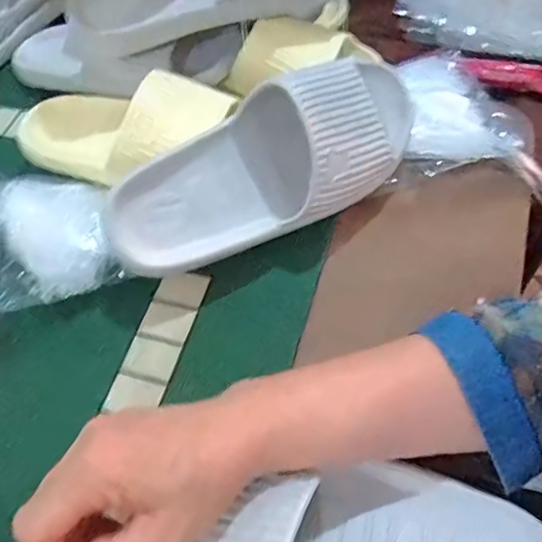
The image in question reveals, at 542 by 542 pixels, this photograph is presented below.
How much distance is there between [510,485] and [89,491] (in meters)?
0.23

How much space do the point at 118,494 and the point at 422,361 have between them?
17.3 cm

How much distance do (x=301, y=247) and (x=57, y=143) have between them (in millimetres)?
248

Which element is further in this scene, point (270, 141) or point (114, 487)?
point (270, 141)

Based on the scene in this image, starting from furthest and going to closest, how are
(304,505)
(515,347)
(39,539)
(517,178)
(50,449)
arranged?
1. (517,178)
2. (50,449)
3. (515,347)
4. (304,505)
5. (39,539)

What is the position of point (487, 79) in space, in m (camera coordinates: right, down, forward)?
(0.217, -0.192, 0.501)

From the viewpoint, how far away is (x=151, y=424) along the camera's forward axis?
24.1 centimetres

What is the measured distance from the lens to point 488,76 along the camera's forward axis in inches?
19.70

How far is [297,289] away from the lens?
40.0 centimetres

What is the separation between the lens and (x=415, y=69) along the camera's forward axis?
1.570 feet

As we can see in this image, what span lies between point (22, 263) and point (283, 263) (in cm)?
20.5

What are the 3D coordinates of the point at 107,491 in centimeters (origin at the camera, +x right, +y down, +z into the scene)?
(-7.2, 9.7, 22.0)

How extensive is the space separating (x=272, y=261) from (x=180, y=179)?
3.81 inches

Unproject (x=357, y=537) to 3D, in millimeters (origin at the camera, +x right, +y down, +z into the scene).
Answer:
(49, 151, 283)

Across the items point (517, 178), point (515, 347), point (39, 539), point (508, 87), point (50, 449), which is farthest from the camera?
point (508, 87)

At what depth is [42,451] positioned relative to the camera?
359 millimetres

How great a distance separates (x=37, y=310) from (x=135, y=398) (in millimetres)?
106

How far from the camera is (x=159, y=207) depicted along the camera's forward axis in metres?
0.37

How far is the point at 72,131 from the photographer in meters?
0.46

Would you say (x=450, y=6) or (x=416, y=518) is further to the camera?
(x=450, y=6)

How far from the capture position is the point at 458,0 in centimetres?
55.1

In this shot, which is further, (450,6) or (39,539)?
(450,6)

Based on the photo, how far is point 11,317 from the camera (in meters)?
0.38
